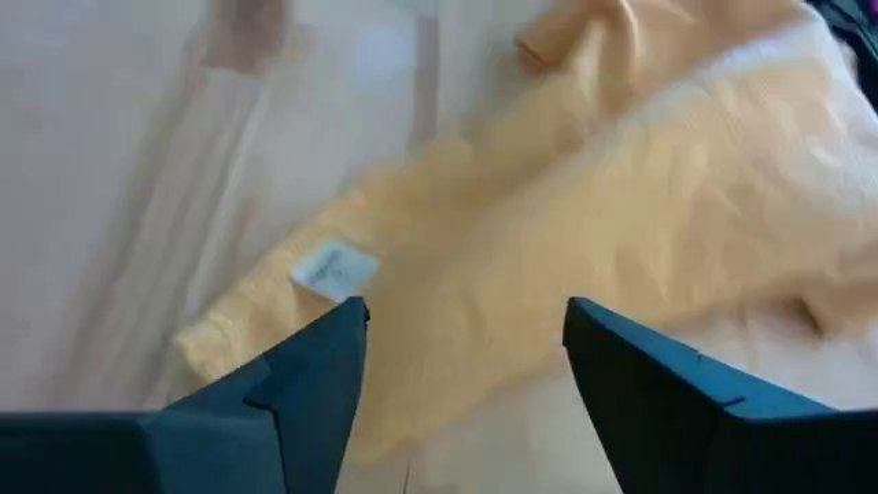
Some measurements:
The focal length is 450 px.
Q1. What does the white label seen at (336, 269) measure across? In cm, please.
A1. 2.7

